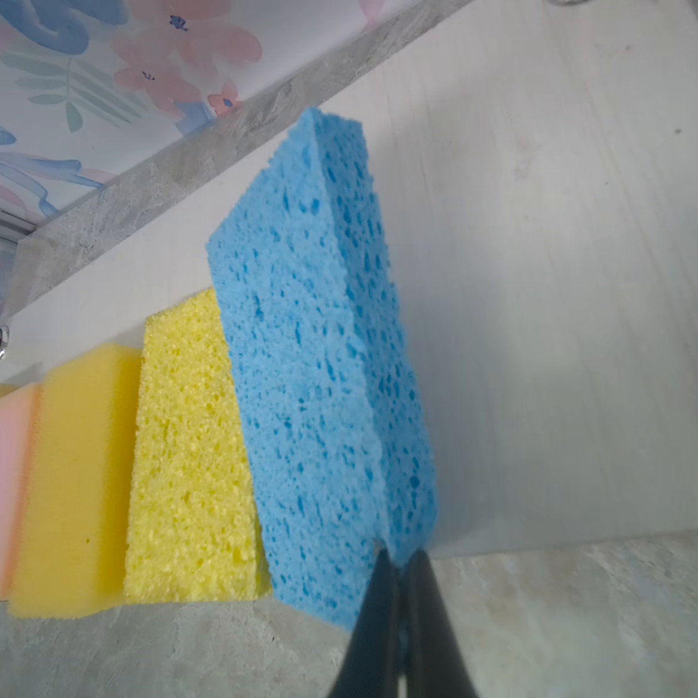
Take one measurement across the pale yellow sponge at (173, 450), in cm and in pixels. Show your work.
True size ≈ 12.4 cm
Opposite edges: (150, 318), (200, 600)
Apparent size = √((200 − 150)² + (600 − 318)²) = 286 px
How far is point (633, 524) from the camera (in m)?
0.102
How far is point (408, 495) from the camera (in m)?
0.087
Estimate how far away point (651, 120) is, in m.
0.121
